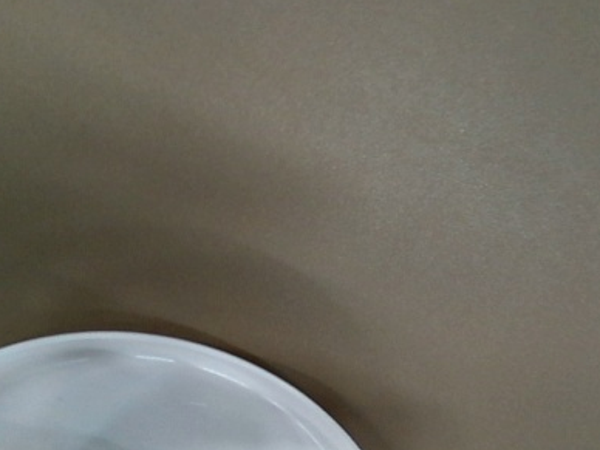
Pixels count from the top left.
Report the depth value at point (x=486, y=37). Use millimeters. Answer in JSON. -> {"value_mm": 191}
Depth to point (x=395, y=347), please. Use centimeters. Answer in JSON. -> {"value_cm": 20}
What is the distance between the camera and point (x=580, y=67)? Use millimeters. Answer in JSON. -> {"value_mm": 193}
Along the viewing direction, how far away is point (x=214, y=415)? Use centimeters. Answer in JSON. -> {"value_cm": 19}
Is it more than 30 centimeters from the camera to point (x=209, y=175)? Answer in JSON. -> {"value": false}
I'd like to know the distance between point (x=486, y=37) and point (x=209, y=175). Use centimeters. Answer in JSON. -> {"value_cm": 10}
